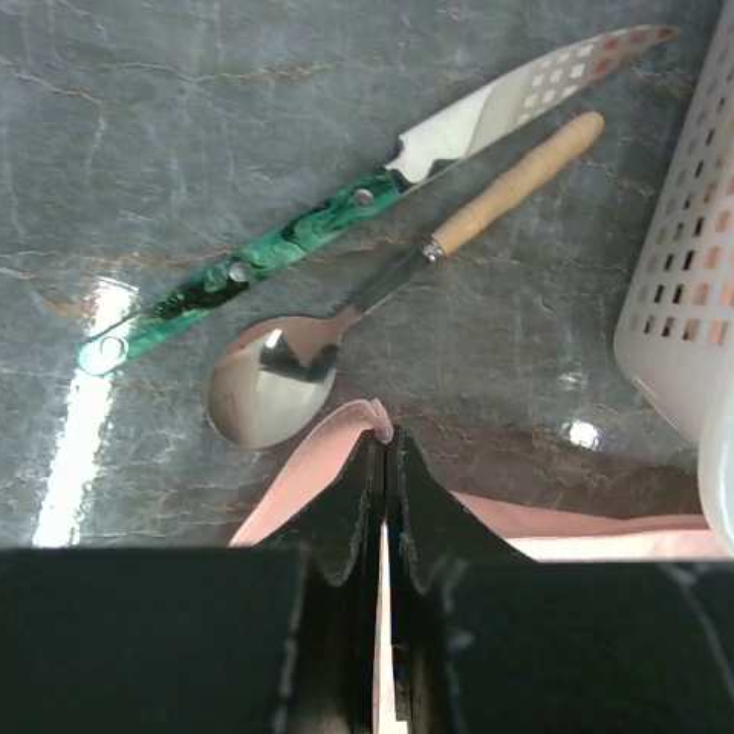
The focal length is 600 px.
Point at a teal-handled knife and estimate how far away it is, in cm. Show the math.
Position in the image: (540, 84)
Opposite edges: (78, 360), (631, 28)
Apparent size = sqrt((631 - 78)^2 + (360 - 28)^2) = 645 px
Physical size: about 22.0 cm
Distance = focal length * physical size / apparent size = 600 * 22.0 / 645 = 20.5 cm
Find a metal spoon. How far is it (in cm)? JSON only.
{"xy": [271, 381], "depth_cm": 18.9}
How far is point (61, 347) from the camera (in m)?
0.189
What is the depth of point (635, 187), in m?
0.226
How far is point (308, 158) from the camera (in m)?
0.196
